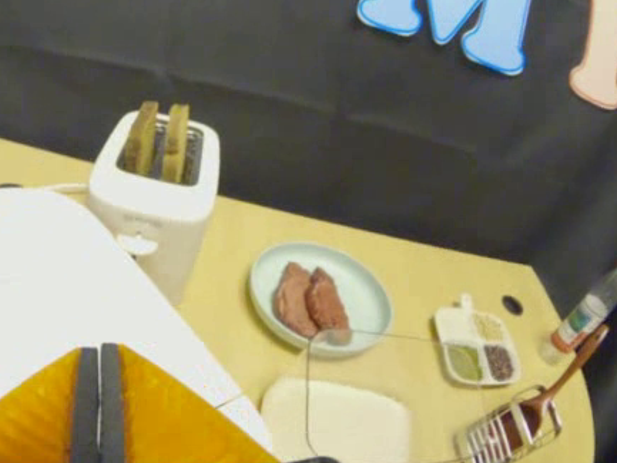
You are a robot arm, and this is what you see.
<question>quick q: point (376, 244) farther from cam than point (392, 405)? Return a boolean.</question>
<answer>true</answer>
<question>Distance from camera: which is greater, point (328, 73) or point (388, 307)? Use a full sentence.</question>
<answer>Depth comparison of point (328, 73) and point (388, 307): the farther is point (328, 73).</answer>
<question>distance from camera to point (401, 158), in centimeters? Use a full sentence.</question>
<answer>The z-distance from the camera to point (401, 158) is 91.4 cm.</answer>
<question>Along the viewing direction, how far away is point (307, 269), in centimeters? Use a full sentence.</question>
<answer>Seen from the camera, point (307, 269) lies at a depth of 71.9 cm.</answer>
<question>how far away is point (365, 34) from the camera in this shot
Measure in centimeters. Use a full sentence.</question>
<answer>The camera depth at point (365, 34) is 75.9 cm.</answer>
